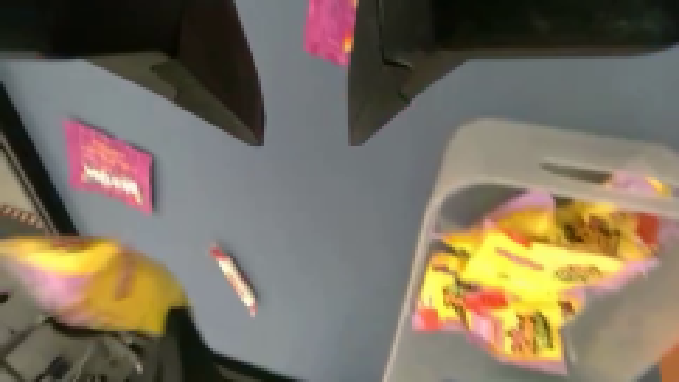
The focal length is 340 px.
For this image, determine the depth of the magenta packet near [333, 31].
19.1 cm.
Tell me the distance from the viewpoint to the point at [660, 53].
15.6 cm.
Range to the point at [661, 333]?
18.0 cm.
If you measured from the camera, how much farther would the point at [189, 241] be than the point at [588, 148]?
16.9 cm.
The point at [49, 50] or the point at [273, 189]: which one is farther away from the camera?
The point at [273, 189].
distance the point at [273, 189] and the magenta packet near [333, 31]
12.8 cm.
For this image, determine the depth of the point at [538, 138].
17.7 cm.
